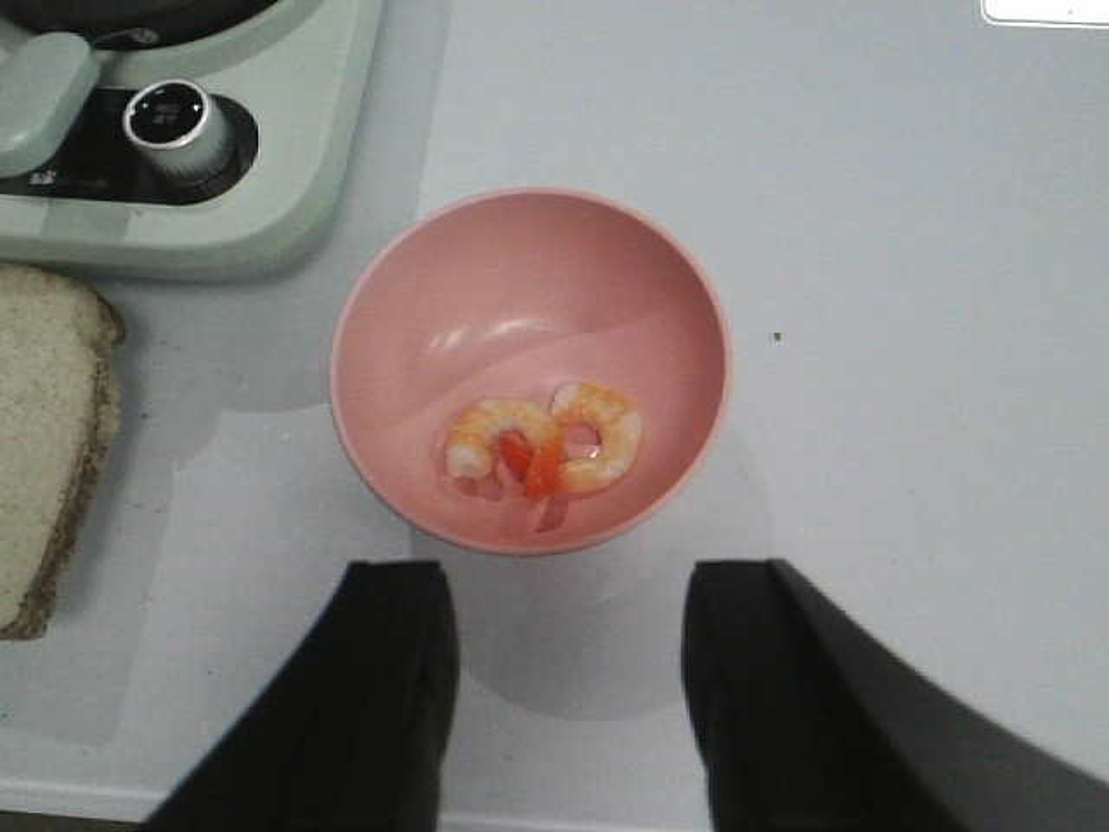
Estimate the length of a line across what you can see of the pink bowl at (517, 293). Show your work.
True span ≈ 13.3 cm
Edges: (331, 371), (730, 371)
Apparent span = 730 - 331 = 399 px
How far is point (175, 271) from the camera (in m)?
0.328
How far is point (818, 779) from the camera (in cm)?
7.6
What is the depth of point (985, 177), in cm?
37.8
